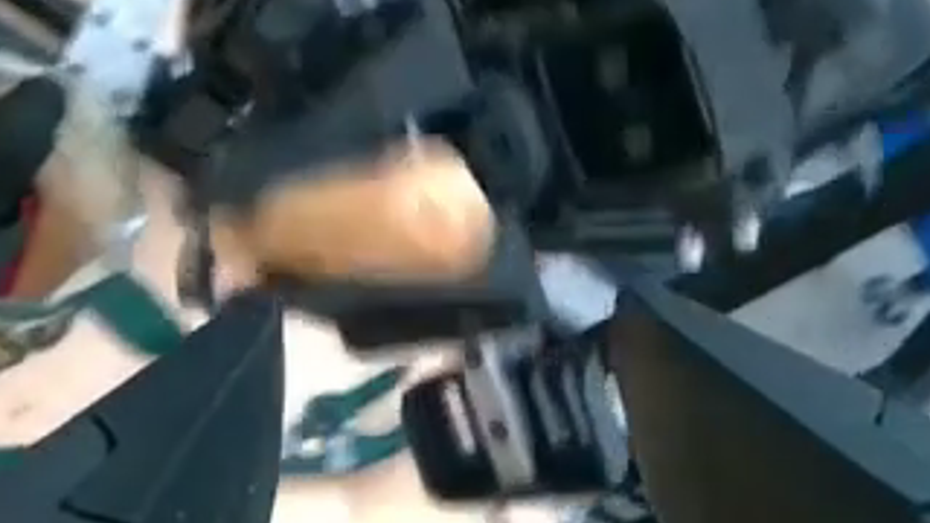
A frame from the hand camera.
Ignoring sideways offset, the light wooden handle @ (x=350, y=216) is ahead of the fingertips along the gripper's axis by seven centimetres.
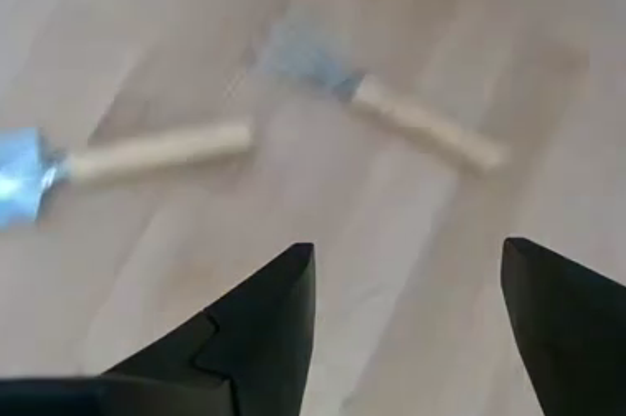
Ignoring sideways offset, the small rake @ (x=377, y=111) is ahead of the fingertips along the gripper's axis by twenty-one centimetres.
